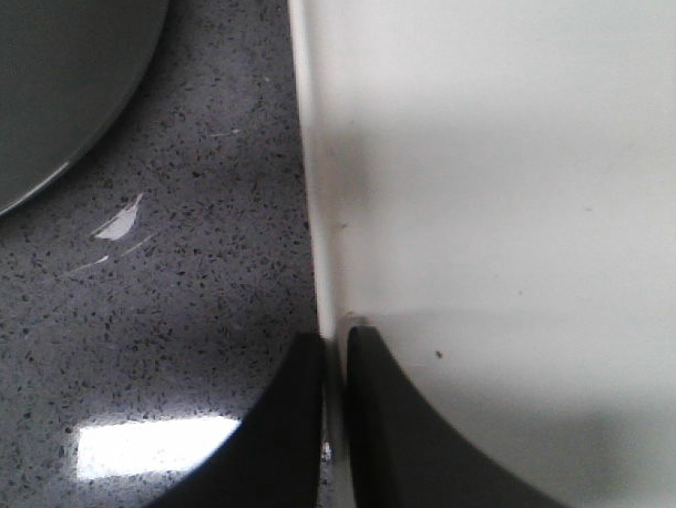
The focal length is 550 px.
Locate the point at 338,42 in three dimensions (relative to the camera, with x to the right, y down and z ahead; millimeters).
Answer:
(0, -54, 139)

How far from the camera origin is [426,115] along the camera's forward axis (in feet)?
0.45

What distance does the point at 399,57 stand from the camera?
0.14 metres

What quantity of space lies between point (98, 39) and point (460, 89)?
164 millimetres

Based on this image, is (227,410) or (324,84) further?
(227,410)

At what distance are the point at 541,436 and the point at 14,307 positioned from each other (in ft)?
0.66

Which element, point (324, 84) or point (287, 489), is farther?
point (324, 84)

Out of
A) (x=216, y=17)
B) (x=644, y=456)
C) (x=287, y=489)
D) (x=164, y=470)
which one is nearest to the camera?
(x=287, y=489)

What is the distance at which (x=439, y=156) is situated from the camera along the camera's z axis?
13.9 centimetres

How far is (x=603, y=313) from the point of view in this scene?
137mm

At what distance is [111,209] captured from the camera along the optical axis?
0.23 m

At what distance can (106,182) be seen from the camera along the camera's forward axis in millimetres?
232

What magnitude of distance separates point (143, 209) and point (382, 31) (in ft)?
0.45

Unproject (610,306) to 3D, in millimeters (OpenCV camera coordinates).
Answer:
(67, 13, 137)

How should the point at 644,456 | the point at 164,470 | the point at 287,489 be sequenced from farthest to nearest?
the point at 164,470 → the point at 644,456 → the point at 287,489

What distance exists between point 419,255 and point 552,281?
0.108 ft

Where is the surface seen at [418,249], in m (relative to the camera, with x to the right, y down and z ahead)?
(0.020, -0.001, 0.139)

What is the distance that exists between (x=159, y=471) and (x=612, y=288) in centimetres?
17.8

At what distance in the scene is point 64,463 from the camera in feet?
0.72

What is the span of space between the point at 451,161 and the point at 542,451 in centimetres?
7.5

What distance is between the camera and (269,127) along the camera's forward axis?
0.24 metres

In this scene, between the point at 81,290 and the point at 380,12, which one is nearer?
the point at 380,12

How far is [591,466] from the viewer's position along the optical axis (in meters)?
0.14
